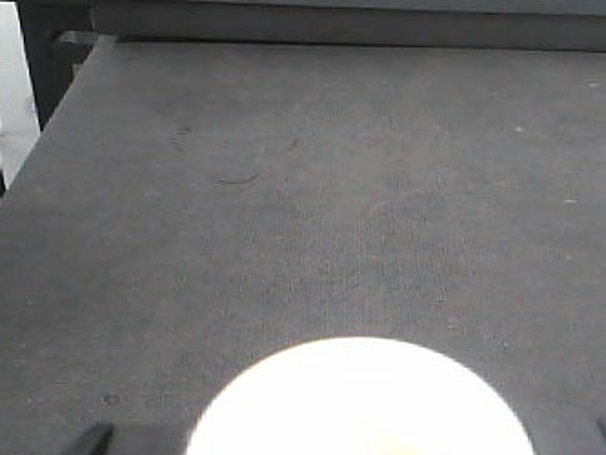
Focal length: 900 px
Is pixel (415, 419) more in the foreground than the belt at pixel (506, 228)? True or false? true
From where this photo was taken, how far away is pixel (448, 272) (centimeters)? 60.9 cm
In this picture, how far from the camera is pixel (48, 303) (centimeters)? 59.3 cm
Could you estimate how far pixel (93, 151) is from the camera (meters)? 0.762 m
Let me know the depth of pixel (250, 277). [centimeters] 60.9 cm
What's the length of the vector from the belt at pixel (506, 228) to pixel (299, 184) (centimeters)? 16.5 cm
